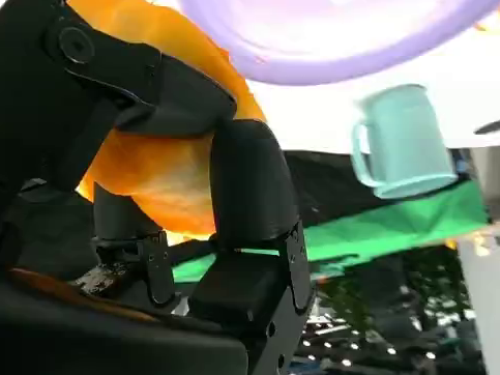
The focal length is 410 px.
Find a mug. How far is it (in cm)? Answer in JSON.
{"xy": [411, 163], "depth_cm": 38.3}
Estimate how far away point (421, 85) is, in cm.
40.0
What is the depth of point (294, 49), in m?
0.279
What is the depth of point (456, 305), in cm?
441.3
